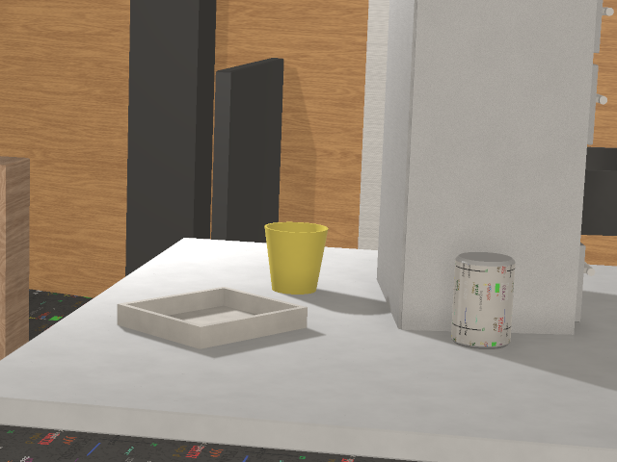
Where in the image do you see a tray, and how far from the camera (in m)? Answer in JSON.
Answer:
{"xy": [210, 312], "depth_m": 1.957}

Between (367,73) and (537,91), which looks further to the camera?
(367,73)

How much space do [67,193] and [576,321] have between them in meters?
3.81

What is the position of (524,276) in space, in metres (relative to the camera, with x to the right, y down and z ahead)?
(0.278, 0.059, 1.906)

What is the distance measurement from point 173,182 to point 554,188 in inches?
117.39

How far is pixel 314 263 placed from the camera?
2.10 metres

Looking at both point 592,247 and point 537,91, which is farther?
point 592,247

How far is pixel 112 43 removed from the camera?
535.8 cm

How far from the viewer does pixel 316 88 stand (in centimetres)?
505.4

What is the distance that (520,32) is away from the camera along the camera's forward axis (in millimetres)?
1853

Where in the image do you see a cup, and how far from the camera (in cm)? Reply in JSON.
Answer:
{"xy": [295, 256], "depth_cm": 208.6}

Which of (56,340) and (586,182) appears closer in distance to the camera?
(56,340)

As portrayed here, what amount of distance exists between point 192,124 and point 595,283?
2628 mm

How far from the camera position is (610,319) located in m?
2.02

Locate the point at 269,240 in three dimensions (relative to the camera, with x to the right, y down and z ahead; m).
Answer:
(-0.055, 0.013, 2.101)

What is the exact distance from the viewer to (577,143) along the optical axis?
74.02 inches

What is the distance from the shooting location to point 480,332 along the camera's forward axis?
1818mm

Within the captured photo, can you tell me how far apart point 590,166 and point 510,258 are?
1.373 ft

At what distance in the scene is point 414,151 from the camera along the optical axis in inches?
73.75
